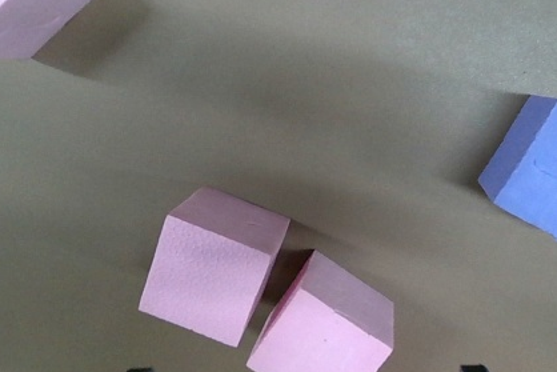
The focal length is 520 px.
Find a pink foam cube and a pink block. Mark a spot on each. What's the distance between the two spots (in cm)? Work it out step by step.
Pink foam cube: at (327, 338), depth ≈ 27.9 cm
Pink block: at (220, 240), depth ≈ 27.0 cm
Offset in the image plane ≈ 7.7 cm
Depth offset = 27.9 - 27.0 = 0.9 cm
Total distance = sqrt(offset in the image plane^2 + depth offset^2) = sqrt(7.7^2 + 0.9^2) = 7.8 cm
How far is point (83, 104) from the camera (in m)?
0.33
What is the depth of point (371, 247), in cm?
32.7
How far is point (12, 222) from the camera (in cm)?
35.0
